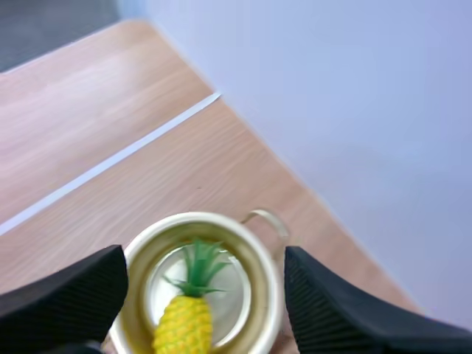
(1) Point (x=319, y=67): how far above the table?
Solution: Approx. 18.3 cm.
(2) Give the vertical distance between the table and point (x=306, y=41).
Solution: Approx. 19.6 cm.
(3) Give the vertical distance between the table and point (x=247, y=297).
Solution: Approx. 7.2 cm.
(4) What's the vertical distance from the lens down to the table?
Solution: Approx. 37.2 cm.
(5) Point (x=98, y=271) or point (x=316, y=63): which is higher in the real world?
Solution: Point (x=98, y=271).
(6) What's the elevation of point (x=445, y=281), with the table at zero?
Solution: Approx. 7.2 cm.
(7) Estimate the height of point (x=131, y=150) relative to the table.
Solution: Approx. 0.0 cm.
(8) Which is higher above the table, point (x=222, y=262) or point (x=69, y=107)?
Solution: Point (x=222, y=262).
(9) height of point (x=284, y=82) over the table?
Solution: Approx. 13.4 cm.
